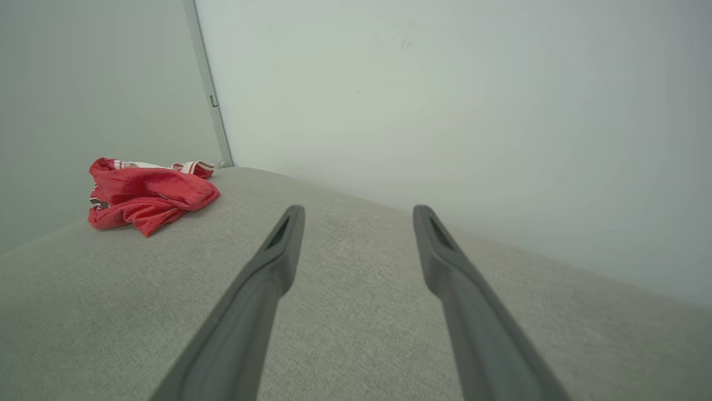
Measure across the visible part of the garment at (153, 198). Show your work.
True size ≈ 20.3 cm
Edge pixels: (91, 196), (214, 200)
Apparent size = √((214 - 91)² + (200 - 196)²) = 123 px
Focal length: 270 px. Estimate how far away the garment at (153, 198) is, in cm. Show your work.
Distance from the camera = focal length × true size / apparent size = 270 × 20.3 / 123 = 44.6 cm
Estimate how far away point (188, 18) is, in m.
0.757
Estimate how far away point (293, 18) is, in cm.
61.9
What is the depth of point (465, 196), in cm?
55.7
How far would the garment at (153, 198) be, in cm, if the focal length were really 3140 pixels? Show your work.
Distance from the camera = focal length × true size / apparent size = 3140 × 20.3 / 123 = 518.2 cm
